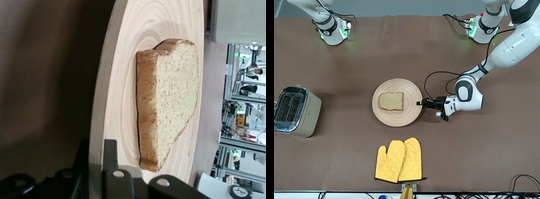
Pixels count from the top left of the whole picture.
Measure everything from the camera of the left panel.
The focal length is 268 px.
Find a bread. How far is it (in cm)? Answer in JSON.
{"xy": [168, 96], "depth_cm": 26.0}
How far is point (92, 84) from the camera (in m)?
0.209
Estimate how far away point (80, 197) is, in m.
0.123
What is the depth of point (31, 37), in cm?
14.8
